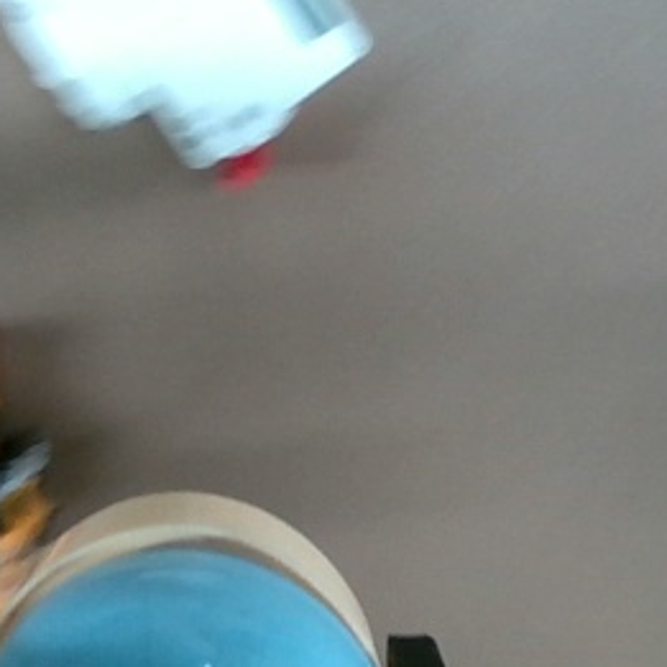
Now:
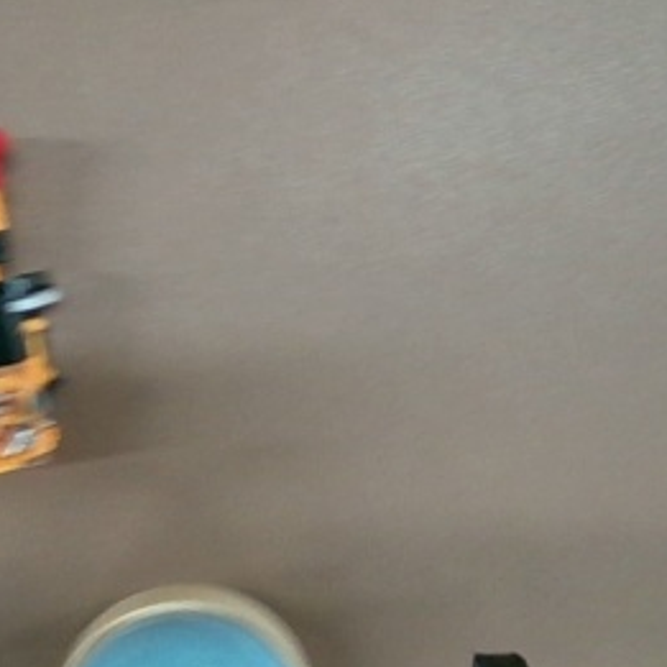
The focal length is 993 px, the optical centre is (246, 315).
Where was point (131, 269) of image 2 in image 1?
[99, 422]
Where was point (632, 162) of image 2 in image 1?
[523, 314]
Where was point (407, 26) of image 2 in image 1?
[317, 208]
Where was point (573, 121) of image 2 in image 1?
[469, 282]
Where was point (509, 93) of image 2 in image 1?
[411, 261]
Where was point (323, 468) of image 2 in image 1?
hidden
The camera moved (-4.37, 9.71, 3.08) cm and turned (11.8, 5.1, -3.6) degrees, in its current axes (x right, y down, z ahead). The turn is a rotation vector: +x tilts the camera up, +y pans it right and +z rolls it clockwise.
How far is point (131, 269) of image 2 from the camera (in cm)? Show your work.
Same point in image 1: (99, 422)
Lens distortion: small
Without the rotation = (99, 422) rotated by (-11.8, -5.1, 3.6) degrees = (-15, 628)
Parallax in y = 628 − 269 = 359 px
Pixels from centre = 628 − 315 = 313 px
Depth = (focal length × move down − pixels from centre × move ahead) ÷ parallax = (993 × 9.71 − 313 × 3.08) ÷ 359 = (9642.03 − 964.04) ÷ 359 = 8677.99 ÷ 359 = 24.2 cm
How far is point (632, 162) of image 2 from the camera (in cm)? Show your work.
Same point in image 1: (523, 314)
Lens distortion: small
Without the rotation = (523, 314) rotated by (-11.8, -5.1, 3.6) degrees = (428, 534)
Parallax in y = 534 − 162 = 372 px
Pixels from centre = 534 − 315 = 219 px
Depth = (focal length × move down − pixels from centre × move ahead) ÷ parallax = (993 × 9.71 − 219 × 3.08) ÷ 372 = (9642.03 − 674.52) ÷ 372 = 8967.51 ÷ 372 = 24.1 cm
